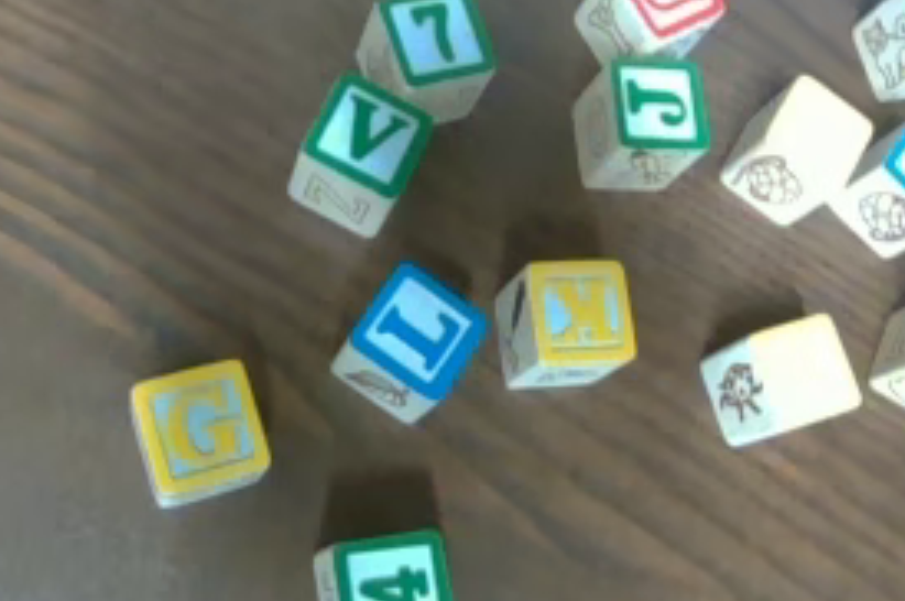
If the camera photo were rotated 360 degrees, which side of the green-lettered cube seen at (384,592) would the yellow-topped cube seen at (193,407) appear on: left or right?
=> Left.
To find the green-lettered cube seen at (384,592) in the image after spotting the yellow-topped cube seen at (193,407), should I look left or right?
=> Right.
